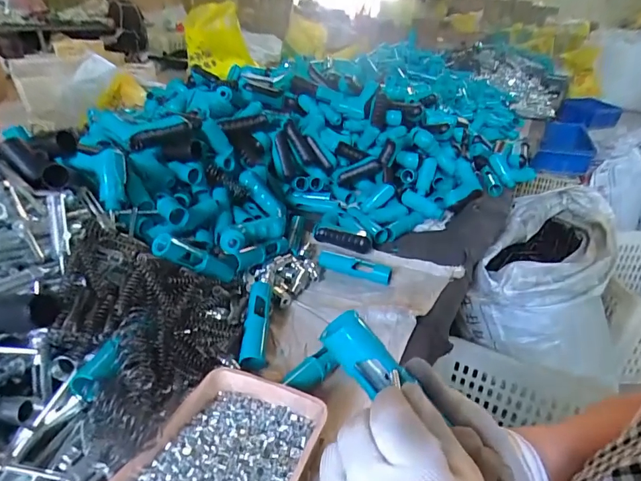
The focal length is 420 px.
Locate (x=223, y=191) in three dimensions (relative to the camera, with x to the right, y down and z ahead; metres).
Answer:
(-0.173, -0.089, 0.755)

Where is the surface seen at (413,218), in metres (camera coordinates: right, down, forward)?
(0.188, -0.045, 0.828)

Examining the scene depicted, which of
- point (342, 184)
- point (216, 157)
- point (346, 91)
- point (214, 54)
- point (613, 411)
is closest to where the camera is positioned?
point (613, 411)

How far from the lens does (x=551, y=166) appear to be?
204.7cm

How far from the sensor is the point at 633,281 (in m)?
1.513

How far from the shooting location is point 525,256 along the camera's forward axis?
100.9 cm

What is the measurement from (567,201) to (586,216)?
58 mm

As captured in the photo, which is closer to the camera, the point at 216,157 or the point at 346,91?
the point at 216,157

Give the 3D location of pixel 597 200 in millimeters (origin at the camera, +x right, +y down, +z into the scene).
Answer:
(703, -102, 1015)

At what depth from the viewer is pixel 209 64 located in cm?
131.9

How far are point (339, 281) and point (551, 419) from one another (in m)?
0.588

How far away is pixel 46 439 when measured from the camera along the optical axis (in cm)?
40.4

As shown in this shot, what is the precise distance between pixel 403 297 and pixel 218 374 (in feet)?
0.995

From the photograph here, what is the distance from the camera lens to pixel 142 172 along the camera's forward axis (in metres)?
0.702

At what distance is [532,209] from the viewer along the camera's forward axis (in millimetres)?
987

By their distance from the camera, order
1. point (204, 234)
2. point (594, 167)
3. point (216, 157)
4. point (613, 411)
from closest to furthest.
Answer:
point (613, 411)
point (204, 234)
point (216, 157)
point (594, 167)

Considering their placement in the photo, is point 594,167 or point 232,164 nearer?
point 232,164

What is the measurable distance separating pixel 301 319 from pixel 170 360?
7.20 inches

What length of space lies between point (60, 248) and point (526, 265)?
0.758 m

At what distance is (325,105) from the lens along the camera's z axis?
3.328 ft

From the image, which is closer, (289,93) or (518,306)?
(518,306)

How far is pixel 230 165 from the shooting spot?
0.789 meters

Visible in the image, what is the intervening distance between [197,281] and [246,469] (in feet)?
0.782
